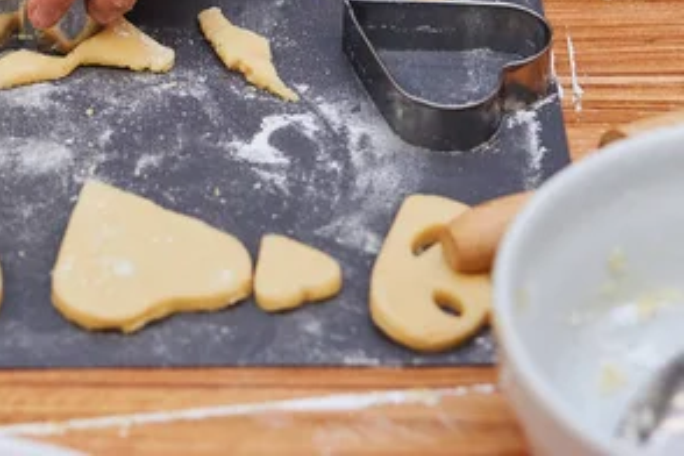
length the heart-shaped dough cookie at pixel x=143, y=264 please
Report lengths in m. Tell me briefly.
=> It's 0.066 meters long.
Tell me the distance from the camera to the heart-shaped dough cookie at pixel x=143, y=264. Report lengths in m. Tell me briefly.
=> Roughly 0.948 meters from the viewpoint.
